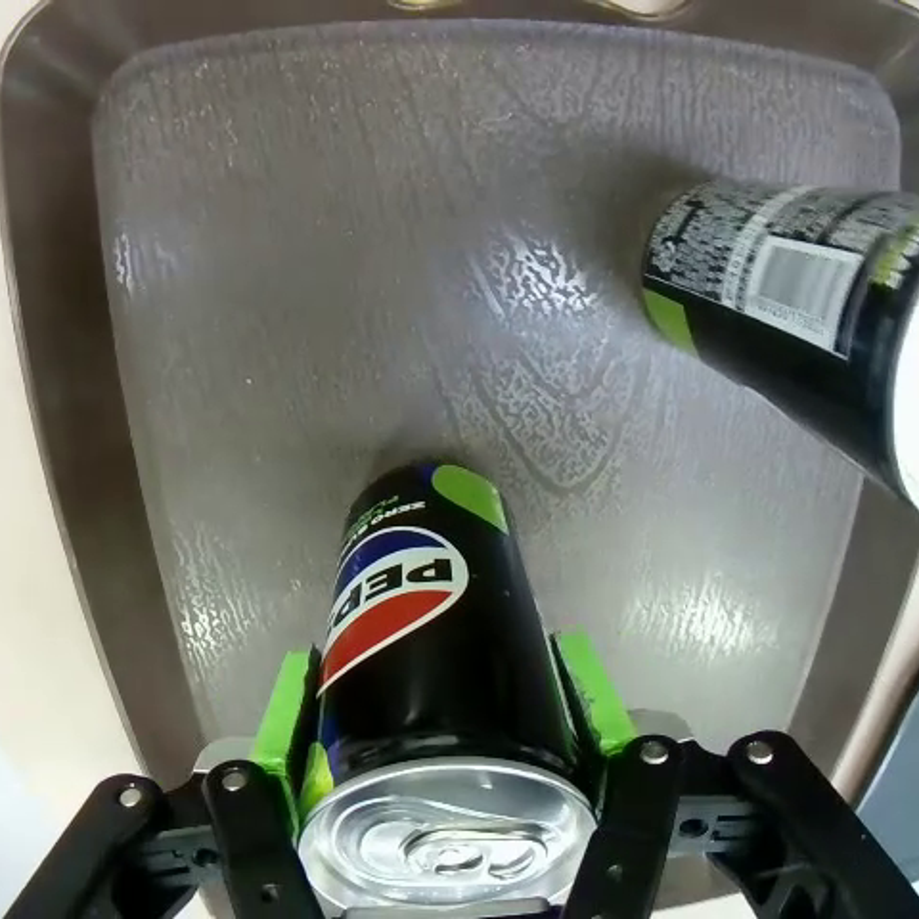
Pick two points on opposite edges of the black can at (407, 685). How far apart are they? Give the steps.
Real size ≈ 4.4 cm
Edge pixels: (318, 688), (560, 680)
Apparent size = √((560 − 318)² + (688 − 680)²) = 242 px
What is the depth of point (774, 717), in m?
0.26
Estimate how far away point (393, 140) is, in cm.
17.0
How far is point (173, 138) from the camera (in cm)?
16.7
